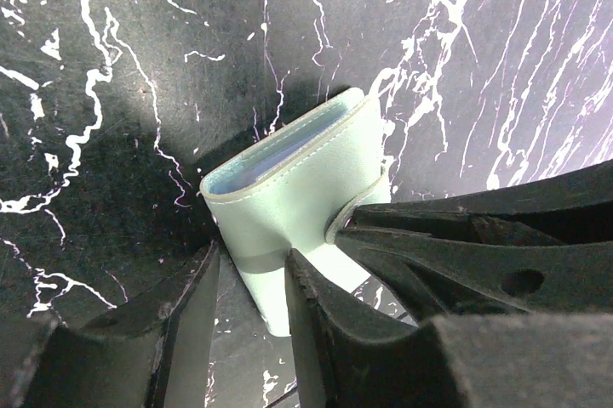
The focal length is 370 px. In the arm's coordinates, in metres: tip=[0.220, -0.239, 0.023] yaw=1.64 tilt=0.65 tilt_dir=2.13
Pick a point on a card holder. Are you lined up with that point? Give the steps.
Card holder: pixel (301, 183)
Going straight down, the gripper lands at: (248, 251)
Error right in the image ≈ 0.015 m
Error up in the image ≈ 0.033 m
Image right, in the arm's axes = (cos(yaw), sin(yaw)) = (cos(1.64), sin(1.64)) = (-0.069, 0.998)
Image up, in the arm's axes = (-sin(yaw), cos(yaw)) = (-0.998, -0.069)
Move = error right × image right + error up × image up = 0.015 × (-0.069, 0.998) + 0.033 × (-0.998, -0.069) = (-0.034, 0.013) m
Target = tip + move = (0.220, -0.239) + (-0.034, 0.013) = (0.186, -0.226) m
Distance to move = √((-0.034)² + 0.013²) = 0.036 m
Lined up (within 0.02 m)? 0.036 ≥ 0.02, so no
